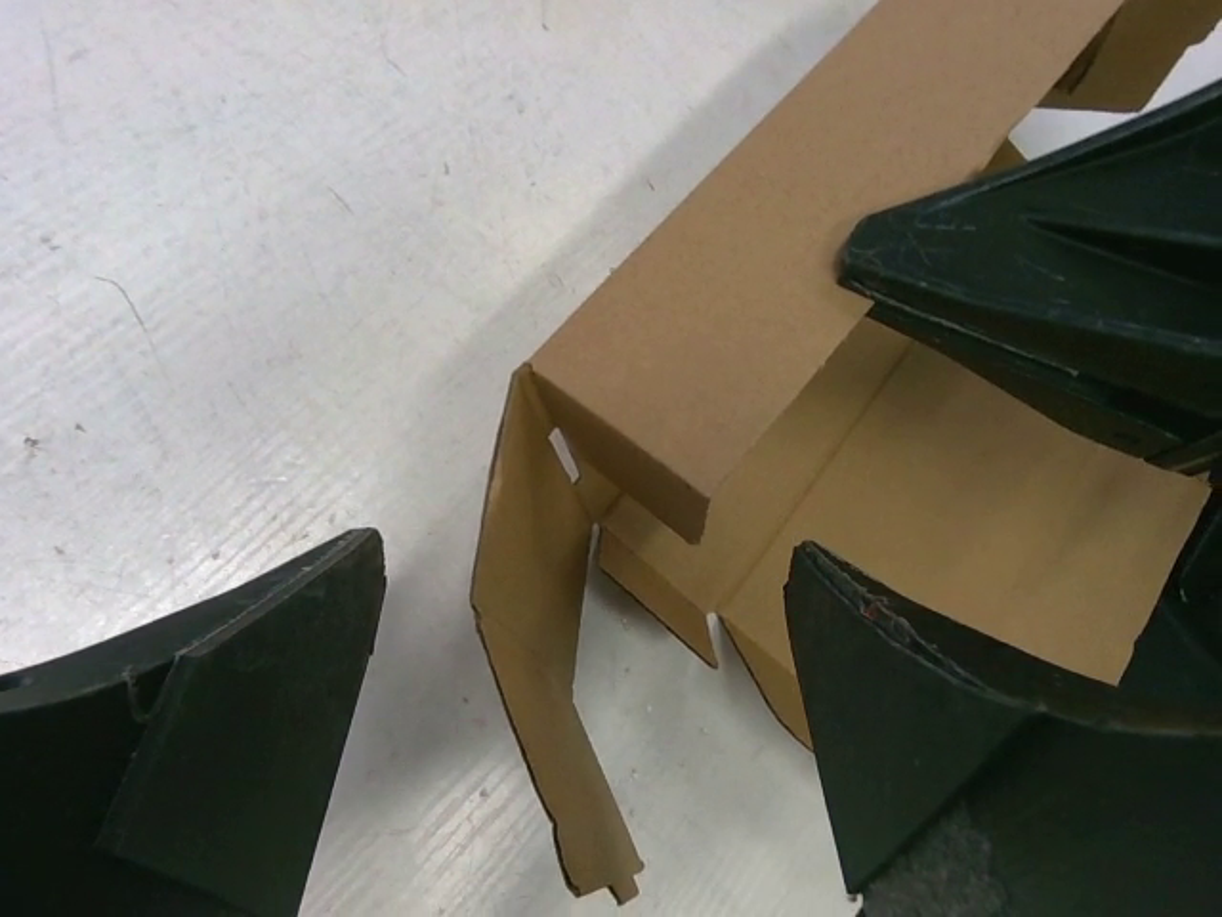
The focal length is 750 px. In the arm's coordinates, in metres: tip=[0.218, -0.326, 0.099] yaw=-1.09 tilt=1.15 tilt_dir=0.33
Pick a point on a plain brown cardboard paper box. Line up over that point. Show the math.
Plain brown cardboard paper box: pixel (736, 411)
Going straight down, the gripper lands at: (539, 572)
Gap right in the picture: about 0.030 m
Gap up in the picture: about 0.029 m
Picture right, in the arm's axes = (cos(yaw), sin(yaw)) = (cos(-1.09), sin(-1.09)) = (0.462, -0.887)
Picture up, in the arm's axes = (-sin(yaw), cos(yaw)) = (0.887, 0.462)
Move = gap right * picture right + gap up * picture up = 0.030 * (0.462, -0.887) + 0.029 * (0.887, 0.462) = (0.040, -0.013) m
Target = tip + move = (0.218, -0.326) + (0.040, -0.013) = (0.258, -0.339) m
Distance to move = sqrt(0.040^2 + (-0.013)^2) = 0.042 m
Lined up before moving (within 0.02 m)? 0.042 >= 0.02, so no
